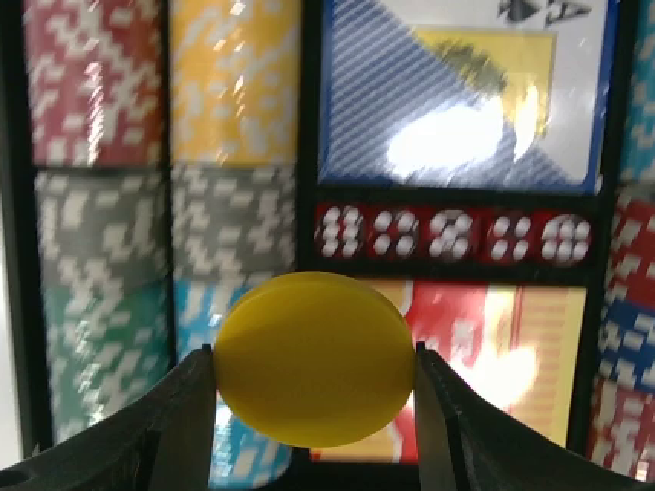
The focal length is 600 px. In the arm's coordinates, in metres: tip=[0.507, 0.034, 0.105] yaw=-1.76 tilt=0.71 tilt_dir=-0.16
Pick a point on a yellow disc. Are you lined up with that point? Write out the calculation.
Yellow disc: pixel (312, 351)
Spot straight below the gripper: (317, 364)
Offset right in the picture ≈ -0.001 m
Offset up in the picture ≈ 0.004 m
Picture right, in the arm's axes = (cos(yaw), sin(yaw)) = (cos(-1.76), sin(-1.76)) = (-0.188, -0.982)
Picture up, in the arm's axes = (-sin(yaw), cos(yaw)) = (0.982, -0.188)
Move = offset right × picture right + offset up × picture up = -0.001 × (-0.188, -0.982) + 0.004 × (0.982, -0.188) = (0.004, 0.000) m
Goal = tip + move = (0.507, 0.034) + (0.004, 0.000) = (0.511, 0.034) m
Length of the move = √(0.004² + 0.000²) = 0.004 m
Lined up (within 0.02 m)? 0.004 < 0.02, so yes
